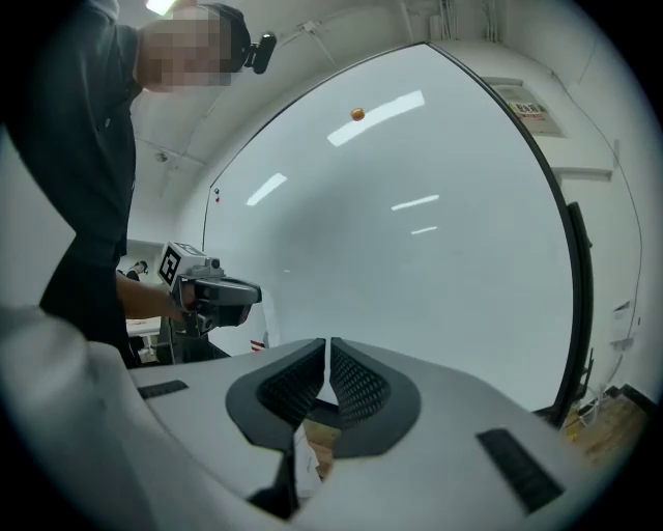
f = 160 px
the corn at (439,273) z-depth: Not in the image
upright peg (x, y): Not visible
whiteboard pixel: (413,258)
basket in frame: No
